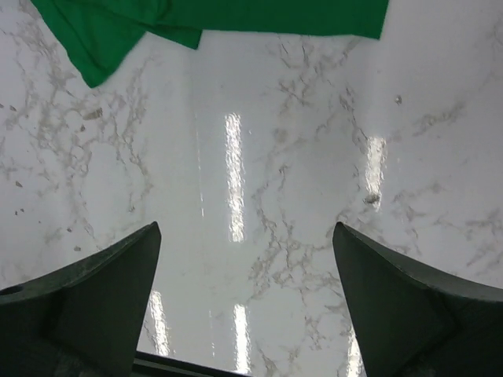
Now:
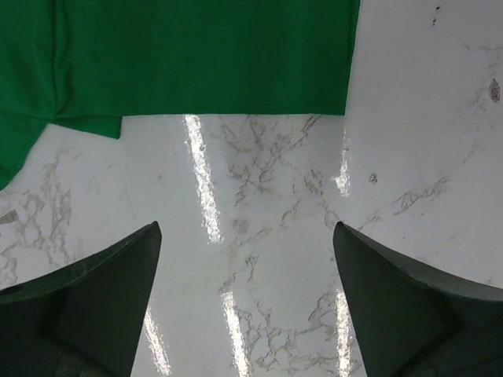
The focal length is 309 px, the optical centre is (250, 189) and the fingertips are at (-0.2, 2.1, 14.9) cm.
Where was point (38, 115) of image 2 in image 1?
[142, 20]
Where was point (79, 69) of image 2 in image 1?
out of view
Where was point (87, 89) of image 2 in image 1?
[182, 3]
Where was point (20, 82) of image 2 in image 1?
out of view
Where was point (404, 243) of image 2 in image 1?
[420, 164]
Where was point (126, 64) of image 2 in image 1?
out of view
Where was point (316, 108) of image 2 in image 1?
[356, 31]
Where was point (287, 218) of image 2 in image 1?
[320, 131]
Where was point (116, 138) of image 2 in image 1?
[195, 49]
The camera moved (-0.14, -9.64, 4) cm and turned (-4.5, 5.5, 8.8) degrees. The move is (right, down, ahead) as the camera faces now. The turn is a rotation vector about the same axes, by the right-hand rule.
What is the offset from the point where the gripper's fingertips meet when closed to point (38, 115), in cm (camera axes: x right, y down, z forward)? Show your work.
Match in image 1: (142, 20)
Lens distortion: small
Without the rotation = (142, 20) rotated by (4.5, -5.5, -8.8) degrees = (72, 2)
Parallax in y = 2 - 115 = -113 px
Pixels from centre = 2 - 189 = -187 px
Depth = (focal length * move down - pixels from centre * move ahead) / parallax = (309 * (-9.64) - (-187) * 4) / (-113) = (-2978.76 - (-748)) / (-113) = -2230.76 / (-113) = 19.7 cm
Right of the camera: about -13.7 cm
Down from the camera: about -4.8 cm
From the fingertips = (right, down, depth) - fingertips = (-13.7, -4.8, 19.7) - (-0.2, 2.1, 14.9) = (-13.5, -6.9, 4.8) cm
Between the fingers? no
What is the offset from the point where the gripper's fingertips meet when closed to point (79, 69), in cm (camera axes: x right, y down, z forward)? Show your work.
Match in image 1: out of view, so can't triangulate
Depth by eye: about 18.8 cm
Right of the camera = (x - centre x) * depth / focal length = (79 - 250) * 18.8 / 309 = -10.4 cm
Down from the camera = (y - centre y) * depth / focal length = (69 - 189) * 18.8 / 309 = -7.3 cm
From the fingertips = (right, down, depth) - fingertips = (-10.4, -7.3, 18.8) - (-0.2, 2.1, 14.9) = (-10.2, -9.4, 3.9) cm
Between the fingers? no
